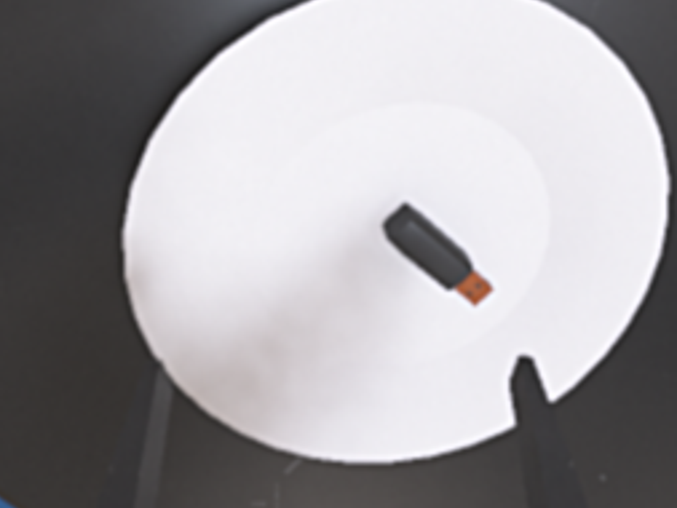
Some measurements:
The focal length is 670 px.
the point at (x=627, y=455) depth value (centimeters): 27.5
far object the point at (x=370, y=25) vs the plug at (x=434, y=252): plug at (x=434, y=252)
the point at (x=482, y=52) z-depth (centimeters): 16.0
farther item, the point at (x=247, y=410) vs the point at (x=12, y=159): point at (x=247, y=410)
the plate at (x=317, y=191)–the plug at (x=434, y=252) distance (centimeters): 3.7
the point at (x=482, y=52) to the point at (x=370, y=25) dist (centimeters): 3.0
